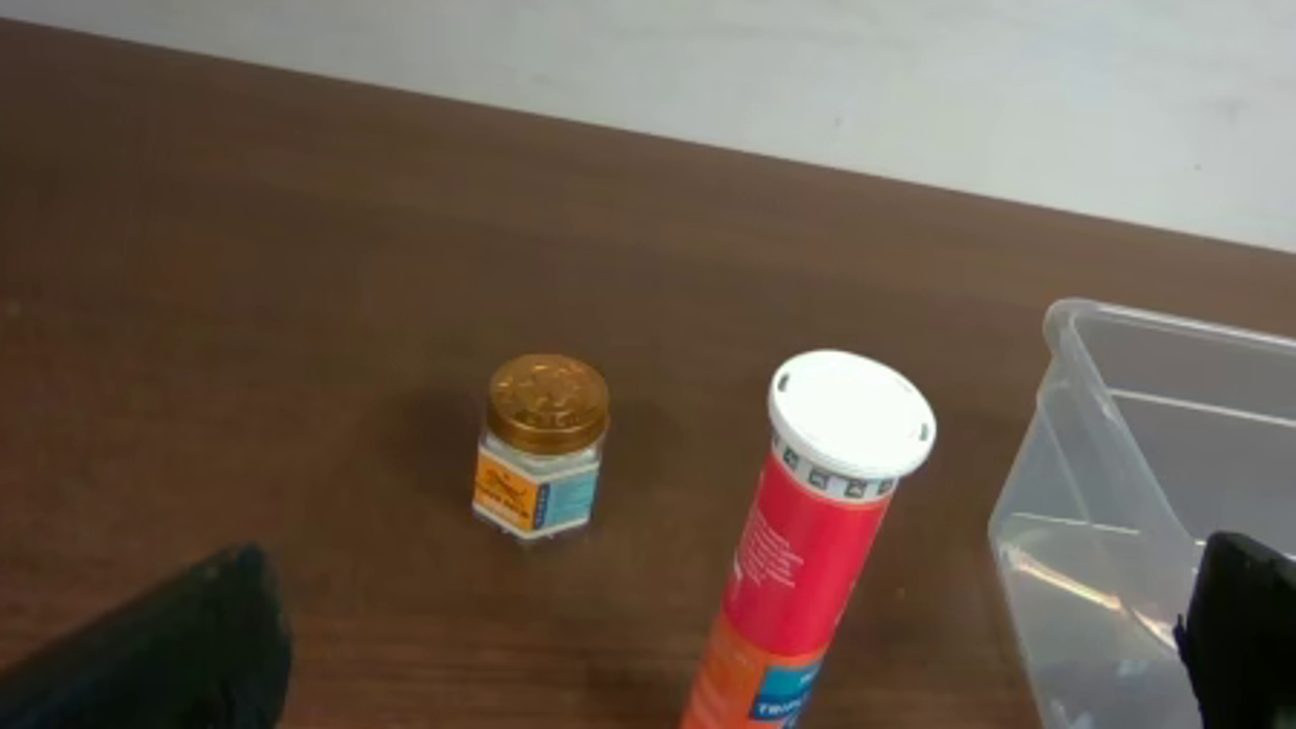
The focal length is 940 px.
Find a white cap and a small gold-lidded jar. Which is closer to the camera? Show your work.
White cap: pixel (848, 413), depth: about 18.1 cm
Small gold-lidded jar: pixel (548, 390), depth: about 30.0 cm
Compare the depths: 18.1 < 30.0
Closer: white cap
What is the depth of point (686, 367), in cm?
42.0
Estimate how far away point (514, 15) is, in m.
0.58
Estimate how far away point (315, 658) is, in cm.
26.3
